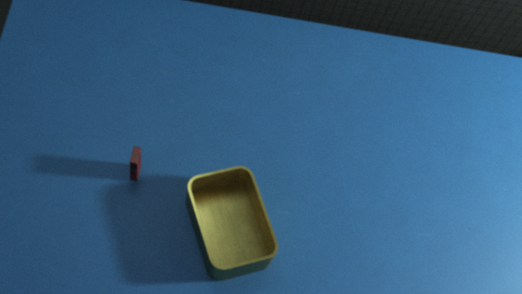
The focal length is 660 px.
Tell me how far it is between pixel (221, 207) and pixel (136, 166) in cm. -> 17.1 cm
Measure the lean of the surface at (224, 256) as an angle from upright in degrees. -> 90 degrees
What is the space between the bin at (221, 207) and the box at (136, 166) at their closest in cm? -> 9.3 cm
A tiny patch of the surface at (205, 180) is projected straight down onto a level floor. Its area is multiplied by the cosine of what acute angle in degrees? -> 89 degrees
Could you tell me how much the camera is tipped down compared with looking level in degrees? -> 60 degrees
